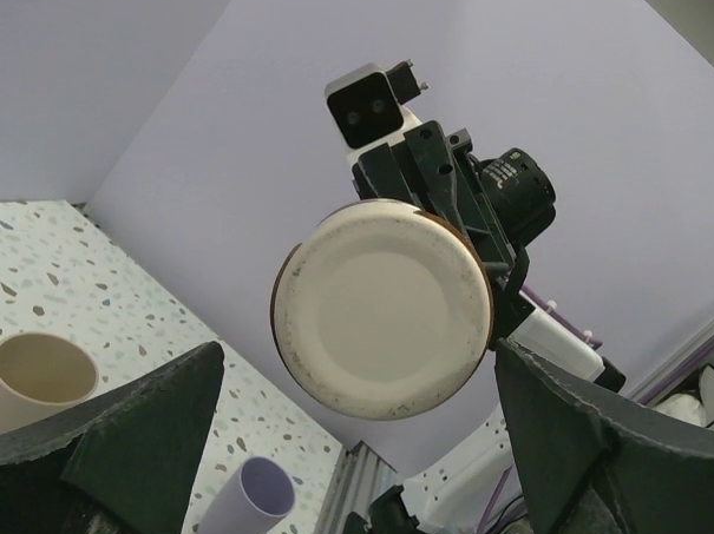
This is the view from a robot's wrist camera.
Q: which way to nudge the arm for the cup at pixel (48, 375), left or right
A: left
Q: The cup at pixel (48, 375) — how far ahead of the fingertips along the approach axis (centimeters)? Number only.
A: 14.3
